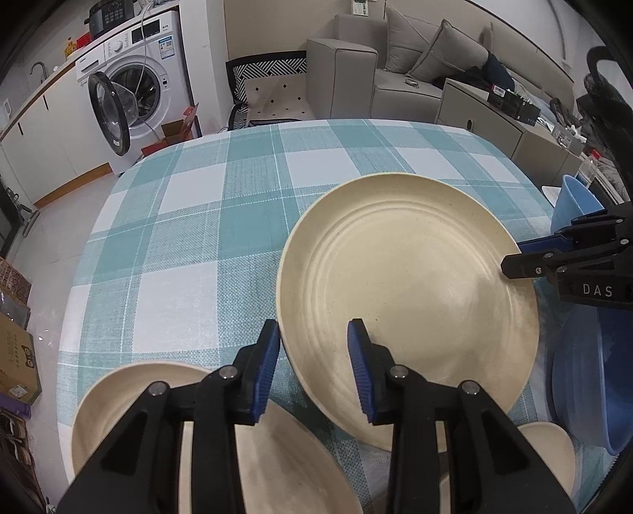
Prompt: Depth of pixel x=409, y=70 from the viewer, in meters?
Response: 1.039 m.

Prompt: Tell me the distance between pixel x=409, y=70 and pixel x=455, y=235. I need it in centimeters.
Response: 149.0 cm.

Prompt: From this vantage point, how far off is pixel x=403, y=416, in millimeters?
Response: 55 mm.

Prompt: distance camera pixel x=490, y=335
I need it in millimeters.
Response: 141 mm.

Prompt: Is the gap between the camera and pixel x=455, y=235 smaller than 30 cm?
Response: Yes.

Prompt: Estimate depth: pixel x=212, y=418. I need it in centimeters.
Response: 5.3 cm.

